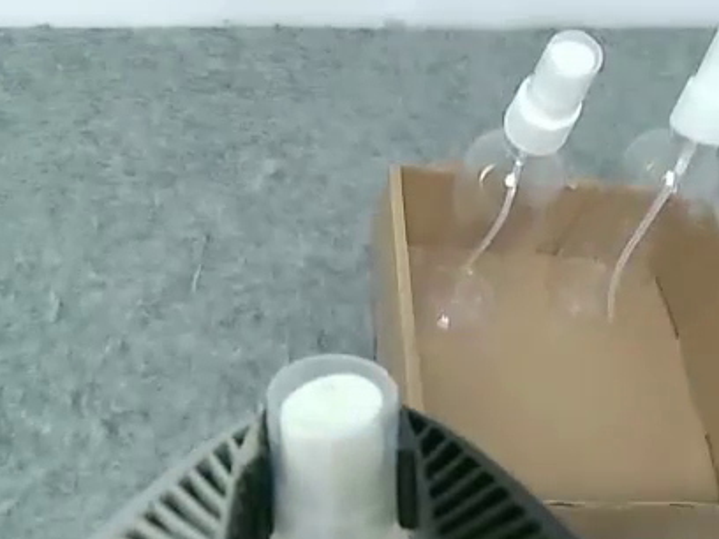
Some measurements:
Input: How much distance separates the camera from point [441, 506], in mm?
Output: 105 mm
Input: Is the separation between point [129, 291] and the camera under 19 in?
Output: yes
